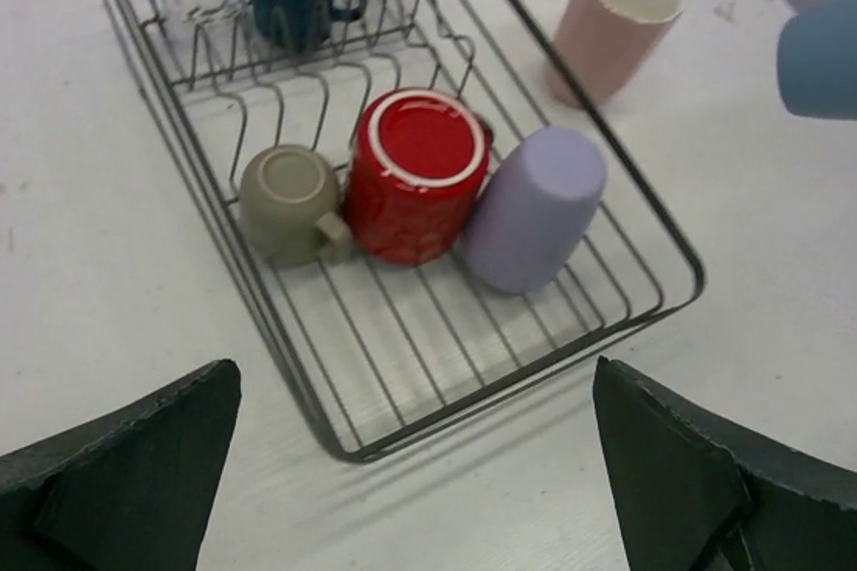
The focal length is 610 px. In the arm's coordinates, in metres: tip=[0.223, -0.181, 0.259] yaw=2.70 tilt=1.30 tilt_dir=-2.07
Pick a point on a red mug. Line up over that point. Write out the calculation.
Red mug: pixel (419, 169)
Going straight down, the gripper lands at: (349, 520)
Offset right in the picture ~ 0.023 m
Offset up in the picture ~ 0.181 m
Picture right, in the arm's axes = (cos(yaw), sin(yaw)) = (cos(2.70), sin(2.70)) = (-0.904, 0.427)
Picture up, in the arm's axes = (-sin(yaw), cos(yaw)) = (-0.427, -0.904)
Move = offset right * picture right + offset up * picture up = 0.023 * (-0.904, 0.427) + 0.181 * (-0.427, -0.904) = (-0.098, -0.154) m
Goal = tip + move = (0.223, -0.181) + (-0.098, -0.154) = (0.125, -0.335) m
Distance to move = sqrt((-0.098)**2 + (-0.154)**2) = 0.183 m
Lined up to begin with (within 0.02 m)? 0.183 >= 0.02, so no
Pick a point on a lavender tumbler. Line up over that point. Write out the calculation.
Lavender tumbler: pixel (536, 208)
Going straight down, the gripper lands at: (349, 520)
Offset right in the picture ~ 0.089 m
Offset up in the picture ~ 0.160 m
Picture right, in the arm's axes = (cos(yaw), sin(yaw)) = (cos(2.70), sin(2.70)) = (-0.904, 0.427)
Picture up, in the arm's axes = (-sin(yaw), cos(yaw)) = (-0.427, -0.904)
Move = offset right * picture right + offset up * picture up = 0.089 * (-0.904, 0.427) + 0.160 * (-0.427, -0.904) = (-0.149, -0.107) m
Goal = tip + move = (0.223, -0.181) + (-0.149, -0.107) = (0.074, -0.288) m
Distance to move = sqrt((-0.149)**2 + (-0.107)**2) = 0.183 m
Lined up to begin with (within 0.02 m)? 0.183 >= 0.02, so no
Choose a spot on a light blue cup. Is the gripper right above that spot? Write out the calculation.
Light blue cup: pixel (843, 45)
Going straight down, the gripper lands at: (349, 520)
Offset right in the picture ~ 0.209 m
Offset up in the picture ~ 0.195 m
Picture right, in the arm's axes = (cos(yaw), sin(yaw)) = (cos(2.70), sin(2.70)) = (-0.904, 0.427)
Picture up, in the arm's axes = (-sin(yaw), cos(yaw)) = (-0.427, -0.904)
Move = offset right * picture right + offset up * picture up = 0.209 * (-0.904, 0.427) + 0.195 * (-0.427, -0.904) = (-0.272, -0.087) m
Goal = tip + move = (0.223, -0.181) + (-0.272, -0.087) = (-0.049, -0.268) m
Distance to move = sqrt((-0.272)**2 + (-0.087)**2) = 0.286 m
Lined up (within 0.02 m)? 0.286 >= 0.02, so no
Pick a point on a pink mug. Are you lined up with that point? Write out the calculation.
Pink mug: pixel (615, 20)
Going straight down, the gripper lands at: (349, 520)
Offset right in the picture ~ 0.167 m
Offset up in the picture ~ 0.342 m
Picture right, in the arm's axes = (cos(yaw), sin(yaw)) = (cos(2.70), sin(2.70)) = (-0.904, 0.427)
Picture up, in the arm's axes = (-sin(yaw), cos(yaw)) = (-0.427, -0.904)
Move = offset right * picture right + offset up * picture up = 0.167 * (-0.904, 0.427) + 0.342 * (-0.427, -0.904) = (-0.297, -0.238) m
Goal = tip + move = (0.223, -0.181) + (-0.297, -0.238) = (-0.074, -0.419) m
Distance to move = sqrt((-0.297)**2 + (-0.238)**2) = 0.381 m
Lined up (within 0.02 m)? 0.381 >= 0.02, so no
